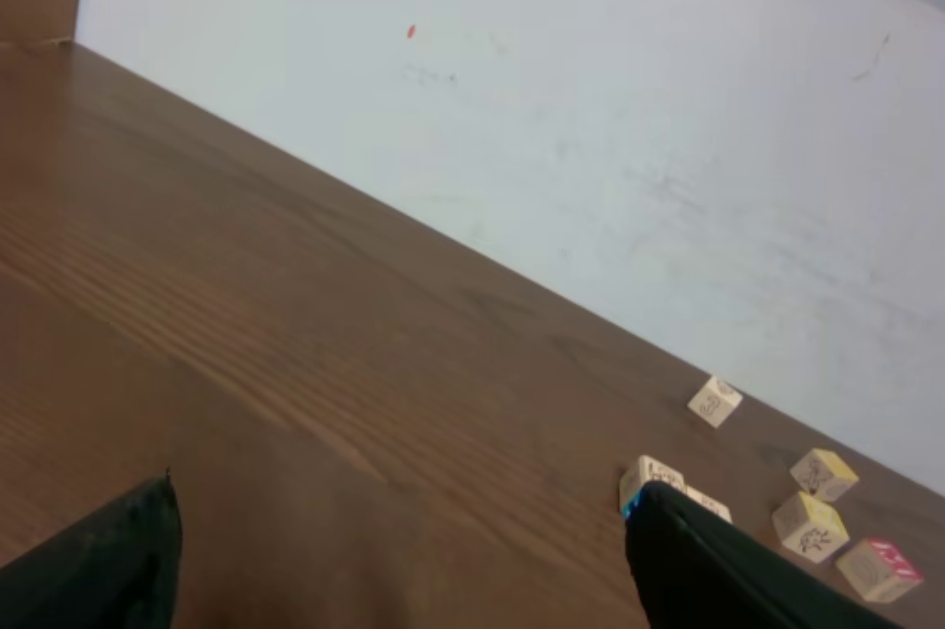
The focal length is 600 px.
In the wrist camera view, aligning the jaws with the white-faced block located at (810, 529) takes a move of 11 inches to the right and 10 inches down.
In the gripper's forward direction, the gap from the tips to the white-faced block located at (810, 529) measures 9 inches.
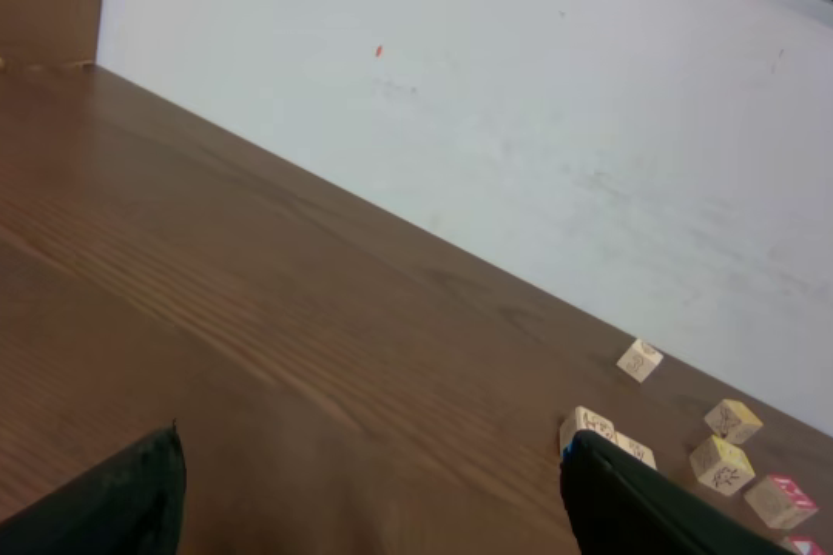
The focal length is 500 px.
In the wrist camera view, aligning the jaws with the white-faced block located at (719, 461) takes a move of 11 inches to the right and 10 inches down.
In the gripper's forward direction, the gap from the tips to the white-faced block located at (719, 461) measures 9 inches.
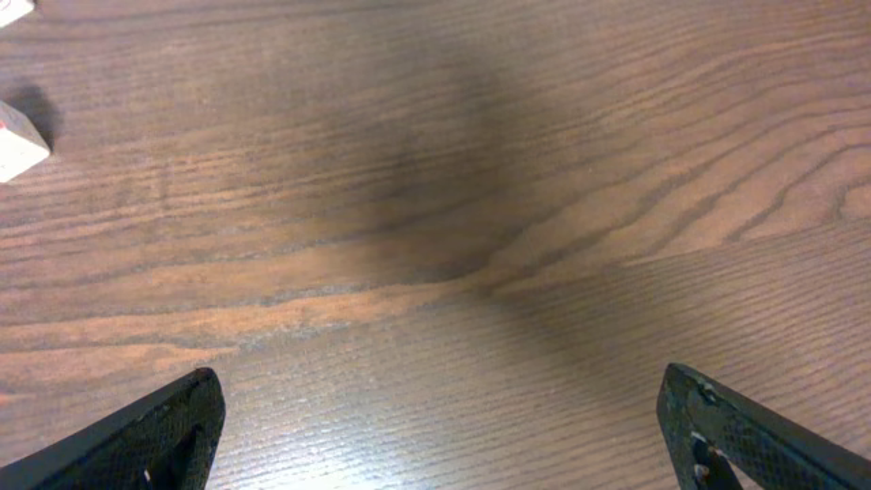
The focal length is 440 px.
In the wrist camera view, aligning the jaws with the block located at (25, 151) takes a move of 8 inches to the left and 1 inch up.
In the gripper's forward direction, the gap from the tips to the block located at (25, 151) measures 6 inches.
